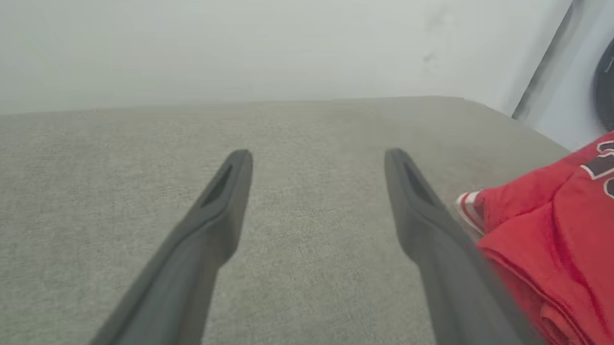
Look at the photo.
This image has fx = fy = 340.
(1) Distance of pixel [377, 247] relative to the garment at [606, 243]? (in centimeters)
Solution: about 17.1 cm
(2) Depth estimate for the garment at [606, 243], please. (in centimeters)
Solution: about 23.7 cm
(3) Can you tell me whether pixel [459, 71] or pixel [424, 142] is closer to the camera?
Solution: pixel [424, 142]
